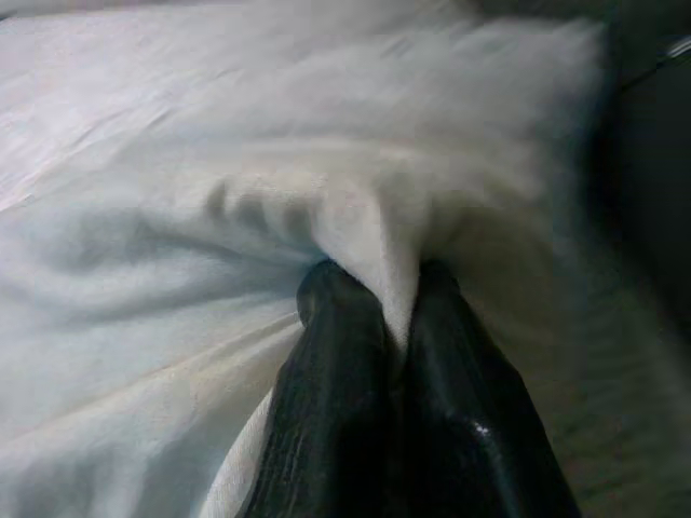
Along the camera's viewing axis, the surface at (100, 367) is 0.105 m out.
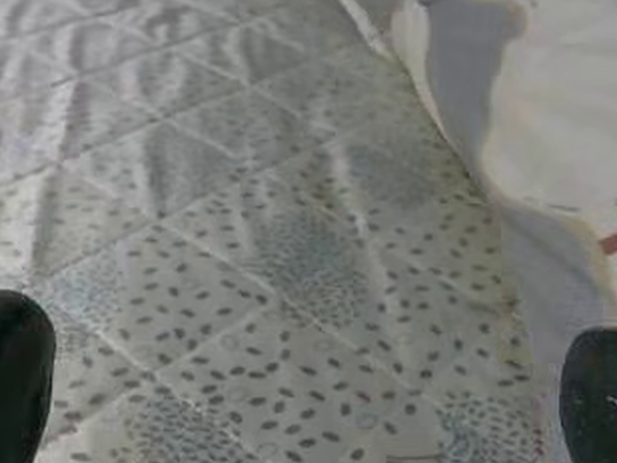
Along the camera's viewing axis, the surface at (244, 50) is 0.737 m out.
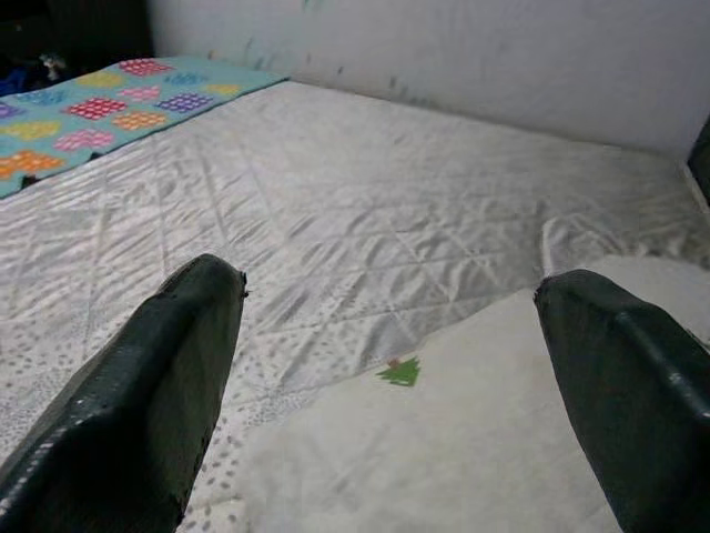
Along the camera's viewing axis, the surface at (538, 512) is 0.273 m out.
